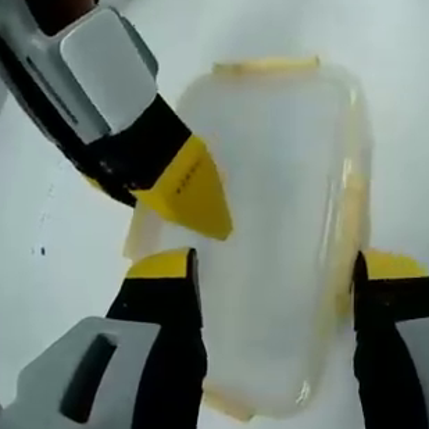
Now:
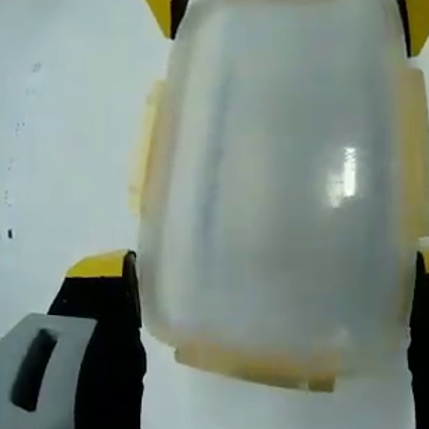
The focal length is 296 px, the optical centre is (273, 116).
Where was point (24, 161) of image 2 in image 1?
[63, 191]
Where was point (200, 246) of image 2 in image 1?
hidden
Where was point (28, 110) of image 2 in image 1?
hidden
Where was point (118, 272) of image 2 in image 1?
on the gripper
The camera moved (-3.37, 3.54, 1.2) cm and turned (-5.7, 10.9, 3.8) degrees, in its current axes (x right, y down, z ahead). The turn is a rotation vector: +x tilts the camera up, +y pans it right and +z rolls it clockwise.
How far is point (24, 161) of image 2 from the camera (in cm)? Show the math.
Match in image 1: (63, 191)
Lens distortion: too large to triangulate
Estimated depth ≈ 23.6 cm
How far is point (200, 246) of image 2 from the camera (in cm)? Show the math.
Match in image 1: hidden, so can't triangulate
Estimated depth ≈ 13.7 cm
